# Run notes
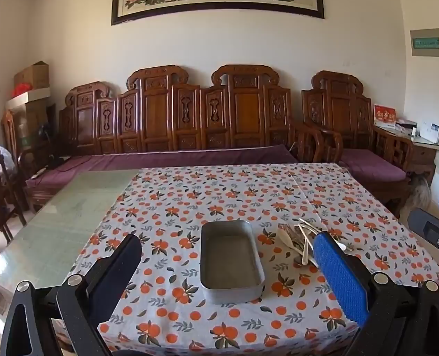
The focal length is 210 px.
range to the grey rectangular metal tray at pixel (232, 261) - 1.6 feet
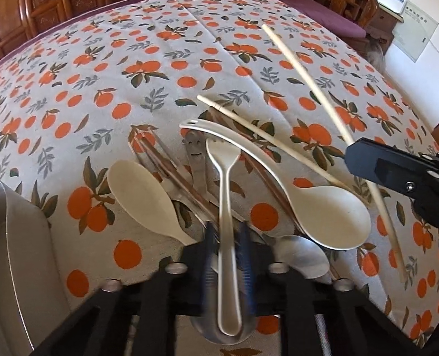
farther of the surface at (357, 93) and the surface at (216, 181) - The surface at (357, 93)
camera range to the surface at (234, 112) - 0.6 feet
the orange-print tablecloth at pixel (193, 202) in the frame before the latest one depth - 2.4 feet
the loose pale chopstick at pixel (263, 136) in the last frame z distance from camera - 0.6 feet
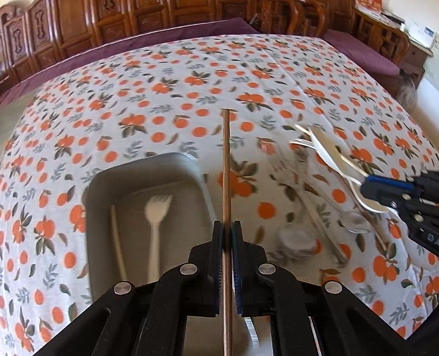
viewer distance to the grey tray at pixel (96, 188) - 0.7 feet
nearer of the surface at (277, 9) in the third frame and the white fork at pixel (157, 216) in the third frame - The white fork at pixel (157, 216) in the third frame
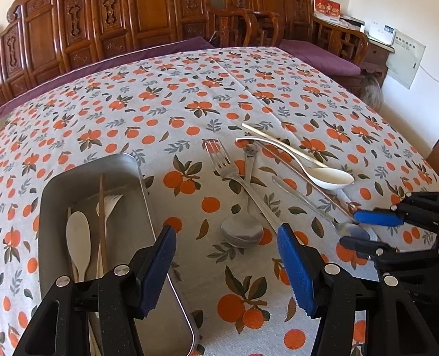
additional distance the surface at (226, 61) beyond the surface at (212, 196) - 1.0 feet
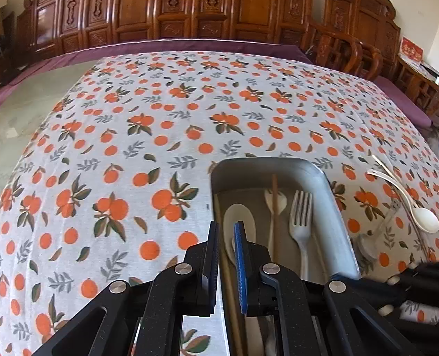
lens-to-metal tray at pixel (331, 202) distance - 0.6 feet
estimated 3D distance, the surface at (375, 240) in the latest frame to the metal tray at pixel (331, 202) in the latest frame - 0.4 feet
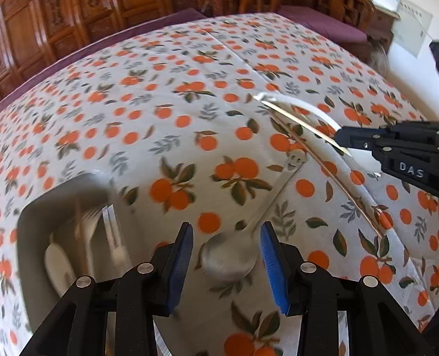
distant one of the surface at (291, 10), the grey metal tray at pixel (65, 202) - The surface at (291, 10)
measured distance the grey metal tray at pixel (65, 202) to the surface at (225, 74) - 1.0 feet
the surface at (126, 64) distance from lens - 1.2 feet
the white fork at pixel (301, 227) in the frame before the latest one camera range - 0.7 feet
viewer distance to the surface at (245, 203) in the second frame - 0.5 feet
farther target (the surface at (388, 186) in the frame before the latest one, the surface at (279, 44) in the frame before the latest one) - The surface at (279, 44) in the frame before the latest one
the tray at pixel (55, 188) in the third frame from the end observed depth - 0.6 feet
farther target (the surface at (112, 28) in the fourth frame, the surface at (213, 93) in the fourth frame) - The surface at (112, 28) in the fourth frame
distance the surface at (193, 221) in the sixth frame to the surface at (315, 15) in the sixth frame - 4.3 feet
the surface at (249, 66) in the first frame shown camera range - 4.8 feet
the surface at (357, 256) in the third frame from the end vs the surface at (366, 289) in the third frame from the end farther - The surface at (357, 256) in the third frame from the end
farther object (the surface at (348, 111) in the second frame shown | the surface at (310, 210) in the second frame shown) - The surface at (348, 111) in the second frame shown
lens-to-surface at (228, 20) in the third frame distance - 3.2 feet
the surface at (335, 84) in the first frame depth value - 4.8 feet
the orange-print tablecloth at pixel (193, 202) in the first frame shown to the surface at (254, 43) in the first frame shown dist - 4.6 feet
